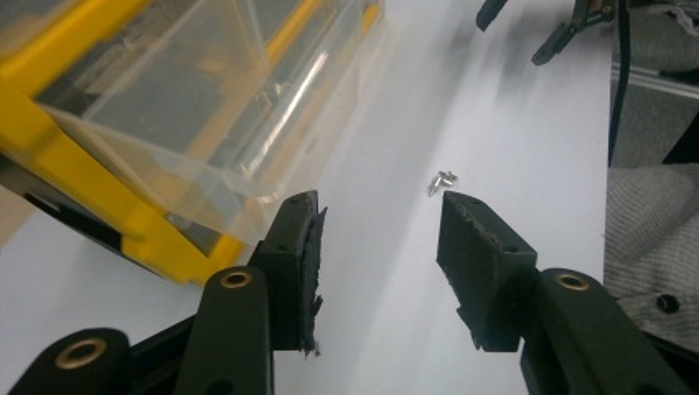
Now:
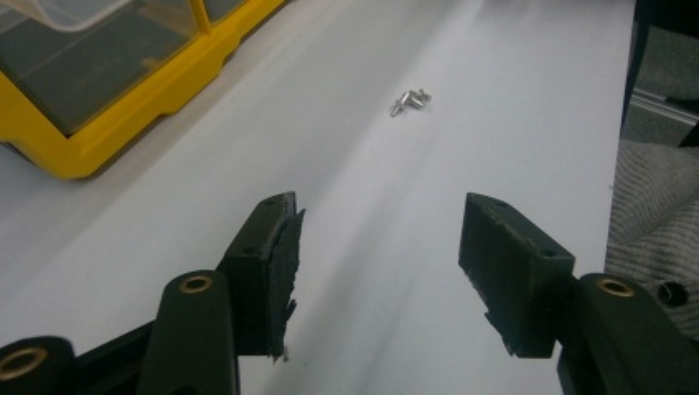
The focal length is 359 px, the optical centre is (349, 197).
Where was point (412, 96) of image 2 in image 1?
[443, 177]
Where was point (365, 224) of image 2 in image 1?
[428, 291]
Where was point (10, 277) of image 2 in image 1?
hidden
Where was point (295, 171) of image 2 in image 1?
[368, 255]
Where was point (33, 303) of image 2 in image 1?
hidden
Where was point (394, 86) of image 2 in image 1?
[428, 167]
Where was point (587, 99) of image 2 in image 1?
[583, 155]
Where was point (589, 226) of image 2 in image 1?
[595, 268]
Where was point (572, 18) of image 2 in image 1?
[562, 77]
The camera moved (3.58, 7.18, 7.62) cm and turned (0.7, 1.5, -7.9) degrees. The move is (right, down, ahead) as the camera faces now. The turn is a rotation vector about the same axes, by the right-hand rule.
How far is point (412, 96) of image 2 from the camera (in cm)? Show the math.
In image 1: (443, 177)
Lens distortion: small
Without the rotation = (443, 177) rotated by (-0.7, -1.5, 7.9) degrees = (435, 194)
Disparity in y = 194 − 96 = 98 px
Pixels from centre = 194 − 197 = -3 px
Depth = (focal length × move down − pixels from centre × move ahead) / disparity = (359 × 7.18 − (-3) × 7.62) / 98 = (2577.62 − (-22.86)) / 98 = 2600.48 / 98 = 26.5 cm
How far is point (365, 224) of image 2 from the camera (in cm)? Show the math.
In image 1: (428, 291)
Lens distortion: small
Without the rotation = (428, 291) rotated by (-0.7, -1.5, 7.9) degrees = (405, 305)
Disparity in y = 305 − 224 = 81 px
Pixels from centre = 305 − 197 = 108 px
Depth = (focal length × move down − pixels from centre × move ahead) / disparity = (359 × 7.18 − 108 × 7.62) / 81 = (2577.62 − 822.96) / 81 = 1754.66 / 81 = 21.7 cm
